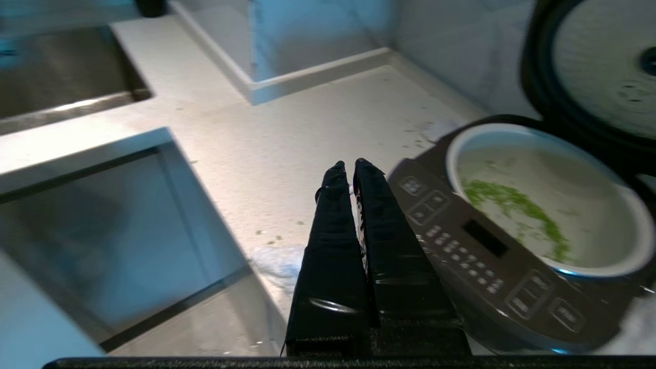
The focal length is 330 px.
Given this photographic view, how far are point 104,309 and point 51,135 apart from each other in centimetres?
56.4

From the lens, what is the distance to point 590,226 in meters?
0.45

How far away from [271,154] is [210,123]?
0.485ft

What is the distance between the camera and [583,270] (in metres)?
0.32

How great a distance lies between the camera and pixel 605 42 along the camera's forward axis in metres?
0.34

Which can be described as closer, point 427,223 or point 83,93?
point 427,223

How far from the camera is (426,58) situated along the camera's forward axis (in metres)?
0.80

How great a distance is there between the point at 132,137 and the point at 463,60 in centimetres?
69.6

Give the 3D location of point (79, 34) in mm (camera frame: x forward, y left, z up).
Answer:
(842, 646, 396)

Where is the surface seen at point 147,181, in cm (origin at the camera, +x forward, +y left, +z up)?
(71.0, 39.4, 1.2)

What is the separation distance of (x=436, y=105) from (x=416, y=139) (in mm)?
146

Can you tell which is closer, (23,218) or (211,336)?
(23,218)

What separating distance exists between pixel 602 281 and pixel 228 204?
48.8cm

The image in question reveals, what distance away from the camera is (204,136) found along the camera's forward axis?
0.63m

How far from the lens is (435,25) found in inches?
29.16

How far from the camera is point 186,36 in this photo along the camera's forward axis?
0.85 m

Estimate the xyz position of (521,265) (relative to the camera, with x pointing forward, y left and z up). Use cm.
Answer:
(28.6, -16.8, -6.9)

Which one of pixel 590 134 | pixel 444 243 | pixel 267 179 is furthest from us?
pixel 267 179

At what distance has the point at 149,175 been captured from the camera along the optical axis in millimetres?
705

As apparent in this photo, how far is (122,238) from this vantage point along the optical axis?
0.78 m

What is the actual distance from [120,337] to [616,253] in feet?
4.21

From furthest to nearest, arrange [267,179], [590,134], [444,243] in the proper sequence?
[267,179]
[590,134]
[444,243]

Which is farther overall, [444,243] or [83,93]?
[83,93]
